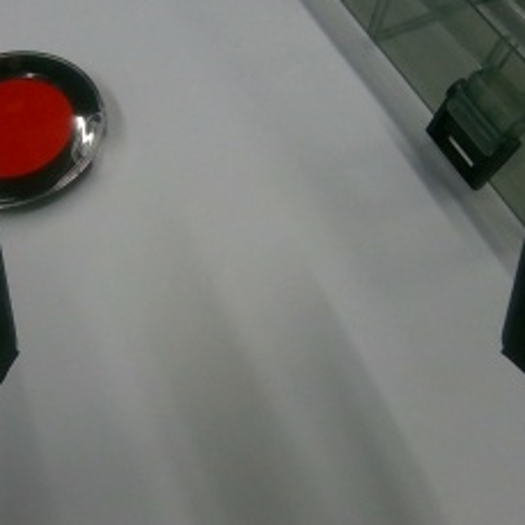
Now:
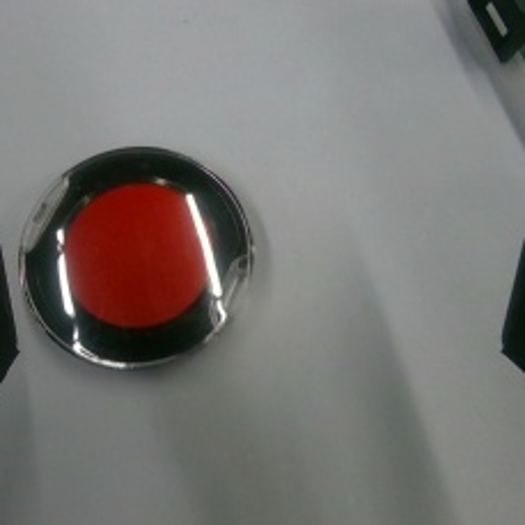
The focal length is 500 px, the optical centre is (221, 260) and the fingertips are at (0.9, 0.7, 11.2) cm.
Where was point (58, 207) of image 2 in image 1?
out of view
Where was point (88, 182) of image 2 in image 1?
out of view
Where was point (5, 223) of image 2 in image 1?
out of view
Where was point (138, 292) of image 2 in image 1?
[17, 152]
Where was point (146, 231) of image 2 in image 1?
[20, 110]
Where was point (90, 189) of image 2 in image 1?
out of view
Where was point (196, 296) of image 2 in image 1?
[62, 148]
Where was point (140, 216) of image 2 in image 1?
[15, 100]
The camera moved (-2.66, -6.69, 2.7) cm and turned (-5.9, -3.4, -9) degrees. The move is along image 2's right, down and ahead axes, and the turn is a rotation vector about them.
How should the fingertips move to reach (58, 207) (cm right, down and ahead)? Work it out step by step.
Match in image 1: out of view, so can't triangulate
Depth by eye ≈ 13.3 cm
Right of the camera = (x - centre x) · depth / focal length = (58 - 221) · 13.3 / 500 = -4.3 cm
Down from the camera = (y - centre y) · depth / focal length = (207 - 260) · 13.3 / 500 = -1.4 cm
Offset = (right, down, depth) - fingertips = (-4.3, -1.4, 13.3) - (0.9, 0.7, 11.2) = (-5.2, -2.1, 2.1) cm
Would closing now pinch that exact spot? no
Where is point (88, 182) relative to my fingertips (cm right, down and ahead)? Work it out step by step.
Match in image 1: out of view, so can't triangulate
Depth by eye ≈ 13.5 cm
Right of the camera = (x - centre x) · depth / focal length = (88 - 221) · 13.5 / 500 = -3.6 cm
Down from the camera = (y - centre y) · depth / focal length = (182 - 260) · 13.5 / 500 = -2.1 cm
Offset = (right, down, depth) - fingertips = (-3.6, -2.1, 13.5) - (0.9, 0.7, 11.2) = (-4.5, -2.8, 2.3) cm
Would closing now pinch that exact spot? no
